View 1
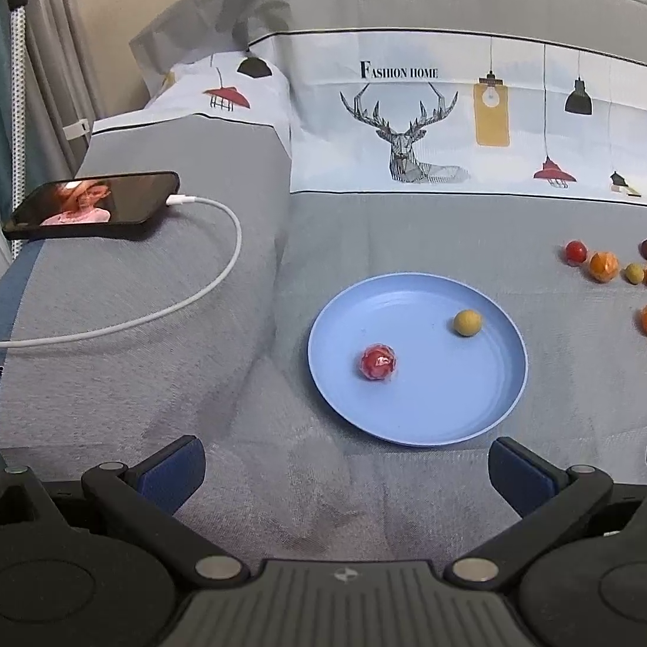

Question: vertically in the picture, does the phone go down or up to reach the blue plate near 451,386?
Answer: down

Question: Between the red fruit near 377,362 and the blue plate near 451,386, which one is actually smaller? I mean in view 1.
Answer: red fruit

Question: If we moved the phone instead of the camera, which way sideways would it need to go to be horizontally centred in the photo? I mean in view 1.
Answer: right

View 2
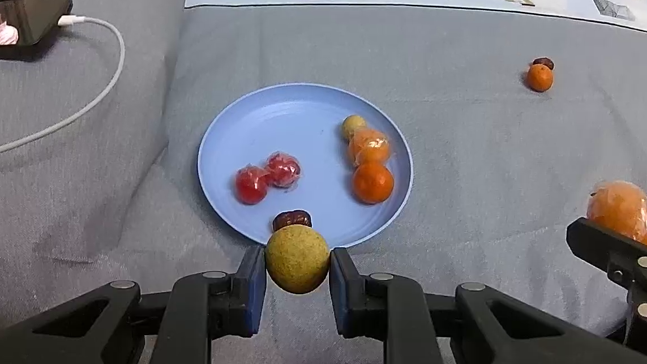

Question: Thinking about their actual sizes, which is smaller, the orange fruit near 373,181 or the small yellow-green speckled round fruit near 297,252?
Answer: small yellow-green speckled round fruit

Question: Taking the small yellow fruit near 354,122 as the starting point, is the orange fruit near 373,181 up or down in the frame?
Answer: down

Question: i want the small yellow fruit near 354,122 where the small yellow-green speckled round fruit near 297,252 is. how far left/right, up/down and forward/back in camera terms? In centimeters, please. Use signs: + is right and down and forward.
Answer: [-5.5, +6.5, -28.4]

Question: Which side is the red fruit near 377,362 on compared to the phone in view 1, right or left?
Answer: right

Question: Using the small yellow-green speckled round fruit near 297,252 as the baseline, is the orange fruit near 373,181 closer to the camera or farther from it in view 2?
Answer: farther

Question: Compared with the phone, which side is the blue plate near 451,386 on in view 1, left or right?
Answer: right

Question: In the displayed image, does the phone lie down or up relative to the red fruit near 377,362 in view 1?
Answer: up

